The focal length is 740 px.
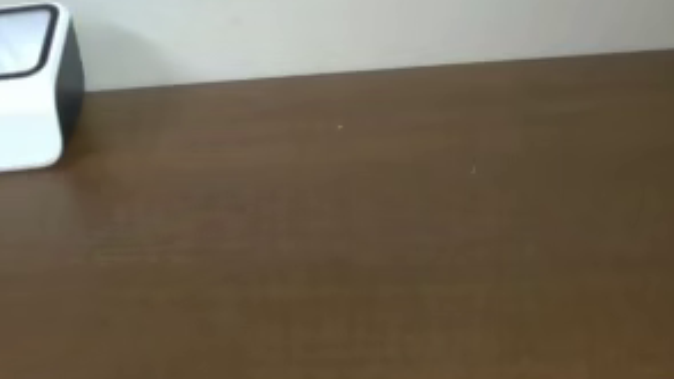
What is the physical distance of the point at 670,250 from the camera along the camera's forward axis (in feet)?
1.31

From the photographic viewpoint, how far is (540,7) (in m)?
0.60

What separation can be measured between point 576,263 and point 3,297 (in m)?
0.30

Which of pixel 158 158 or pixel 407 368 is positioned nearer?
pixel 407 368

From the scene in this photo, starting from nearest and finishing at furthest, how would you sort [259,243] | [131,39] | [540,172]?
[259,243]
[540,172]
[131,39]

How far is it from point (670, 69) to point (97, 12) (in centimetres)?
45.0

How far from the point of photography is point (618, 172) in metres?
0.47

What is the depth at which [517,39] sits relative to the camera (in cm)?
61.1

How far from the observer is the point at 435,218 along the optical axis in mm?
435

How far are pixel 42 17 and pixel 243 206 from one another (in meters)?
0.24

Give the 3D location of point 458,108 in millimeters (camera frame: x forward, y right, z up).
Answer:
(553, 86, 59)

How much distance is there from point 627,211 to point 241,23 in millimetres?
327

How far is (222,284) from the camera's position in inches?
15.49

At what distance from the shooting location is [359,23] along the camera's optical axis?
60.2 cm

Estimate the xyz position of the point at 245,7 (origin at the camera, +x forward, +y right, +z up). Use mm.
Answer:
(593, -75, 148)

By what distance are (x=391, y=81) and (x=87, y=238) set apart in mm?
279

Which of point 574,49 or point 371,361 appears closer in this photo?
point 371,361

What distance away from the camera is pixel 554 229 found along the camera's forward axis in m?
0.42

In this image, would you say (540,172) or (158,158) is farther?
(158,158)

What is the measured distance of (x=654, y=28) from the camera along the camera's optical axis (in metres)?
0.61

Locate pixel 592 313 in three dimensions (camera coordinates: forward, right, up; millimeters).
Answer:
(363, 117, -57)

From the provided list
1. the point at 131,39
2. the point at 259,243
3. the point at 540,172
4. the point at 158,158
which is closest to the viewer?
the point at 259,243

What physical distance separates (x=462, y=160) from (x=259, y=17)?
21.7 cm
